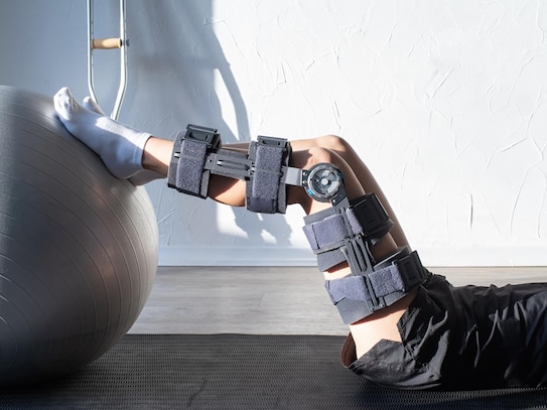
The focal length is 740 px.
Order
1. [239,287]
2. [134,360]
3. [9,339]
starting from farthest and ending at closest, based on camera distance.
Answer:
1. [239,287]
2. [134,360]
3. [9,339]

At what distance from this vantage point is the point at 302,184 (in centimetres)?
167

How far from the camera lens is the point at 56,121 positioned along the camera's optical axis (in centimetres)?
179

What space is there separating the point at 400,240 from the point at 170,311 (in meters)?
1.21

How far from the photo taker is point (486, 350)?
1.69 metres

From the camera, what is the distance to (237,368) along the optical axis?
1933 mm

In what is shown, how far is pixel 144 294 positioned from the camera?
75.4 inches

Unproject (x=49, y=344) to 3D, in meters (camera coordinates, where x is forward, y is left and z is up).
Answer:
(1.66, 0.50, -0.31)

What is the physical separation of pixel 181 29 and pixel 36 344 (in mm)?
2239

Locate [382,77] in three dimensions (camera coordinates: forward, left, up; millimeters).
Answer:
(3488, -511, 601)

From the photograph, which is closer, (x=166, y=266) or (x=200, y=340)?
(x=200, y=340)

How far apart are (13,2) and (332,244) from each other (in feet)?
8.47

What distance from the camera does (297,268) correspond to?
3604mm

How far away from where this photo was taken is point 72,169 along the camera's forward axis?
1699 mm

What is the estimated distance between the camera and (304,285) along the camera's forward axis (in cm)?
325

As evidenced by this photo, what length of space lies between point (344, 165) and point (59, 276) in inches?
27.0

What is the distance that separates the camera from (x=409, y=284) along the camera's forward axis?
65.9 inches

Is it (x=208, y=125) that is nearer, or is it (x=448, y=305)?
(x=448, y=305)

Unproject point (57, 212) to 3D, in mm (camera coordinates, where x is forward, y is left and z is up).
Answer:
(1635, 471, -15)

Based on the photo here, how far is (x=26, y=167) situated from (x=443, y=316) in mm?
1001

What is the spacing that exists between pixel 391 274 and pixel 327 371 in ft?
1.27

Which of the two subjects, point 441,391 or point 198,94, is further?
point 198,94

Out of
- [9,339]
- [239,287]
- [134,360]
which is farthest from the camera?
[239,287]
